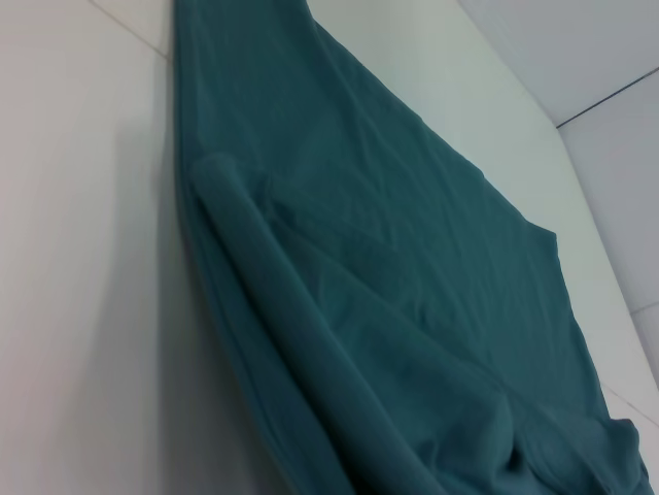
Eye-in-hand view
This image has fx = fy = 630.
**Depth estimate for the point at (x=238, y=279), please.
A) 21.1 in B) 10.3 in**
B

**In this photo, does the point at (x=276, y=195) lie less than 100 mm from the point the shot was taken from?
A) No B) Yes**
A

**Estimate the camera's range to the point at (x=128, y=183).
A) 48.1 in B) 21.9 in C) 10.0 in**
C

